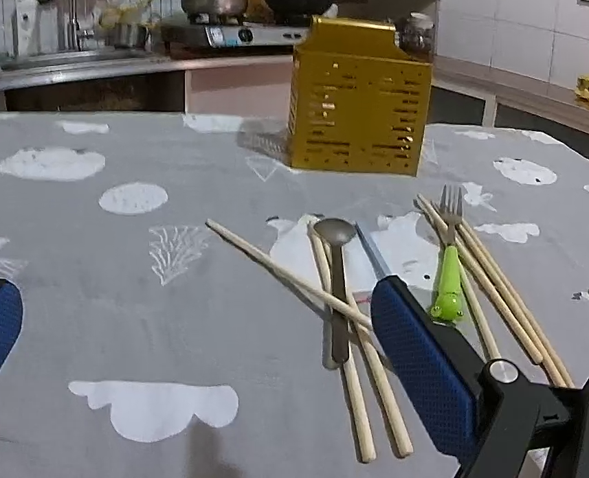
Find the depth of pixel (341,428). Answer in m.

Approximately 0.188 m.

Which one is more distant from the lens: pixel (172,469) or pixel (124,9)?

Pixel (124,9).

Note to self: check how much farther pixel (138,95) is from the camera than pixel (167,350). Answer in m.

Approximately 0.935 m.

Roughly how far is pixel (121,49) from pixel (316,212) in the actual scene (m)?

Approximately 1.280 m.

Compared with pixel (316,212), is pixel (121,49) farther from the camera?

Yes.

